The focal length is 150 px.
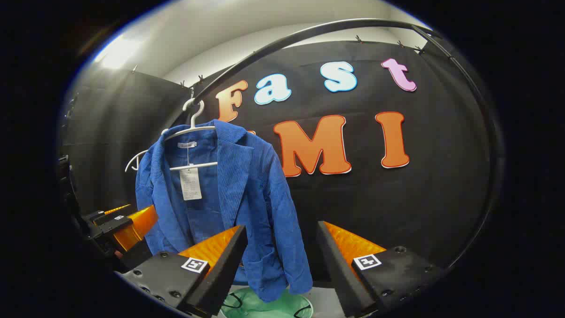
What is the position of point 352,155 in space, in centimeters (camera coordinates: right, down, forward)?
(34.2, -2.1, 68.3)

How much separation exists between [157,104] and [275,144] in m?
1.15

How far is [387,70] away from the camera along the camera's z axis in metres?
0.62

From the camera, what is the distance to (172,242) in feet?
0.75

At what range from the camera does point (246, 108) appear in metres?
0.96

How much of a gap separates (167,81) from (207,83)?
1.505 ft

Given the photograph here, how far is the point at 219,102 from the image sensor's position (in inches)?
42.39

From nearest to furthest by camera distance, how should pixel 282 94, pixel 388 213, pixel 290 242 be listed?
pixel 290 242
pixel 388 213
pixel 282 94

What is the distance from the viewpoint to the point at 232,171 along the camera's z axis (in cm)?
31.4

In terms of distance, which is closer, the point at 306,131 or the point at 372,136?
the point at 372,136

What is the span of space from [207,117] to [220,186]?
3.434 feet

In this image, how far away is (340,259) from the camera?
7.1 cm

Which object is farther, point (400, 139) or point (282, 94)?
point (282, 94)

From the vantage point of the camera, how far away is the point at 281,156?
817mm

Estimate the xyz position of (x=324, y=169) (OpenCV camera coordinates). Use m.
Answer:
(0.208, 0.059, 0.722)

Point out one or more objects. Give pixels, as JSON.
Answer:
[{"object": "green laundry hamper", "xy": [259, 311]}]

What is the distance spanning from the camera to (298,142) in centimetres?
78.8

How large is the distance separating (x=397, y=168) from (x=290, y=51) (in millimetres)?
1201
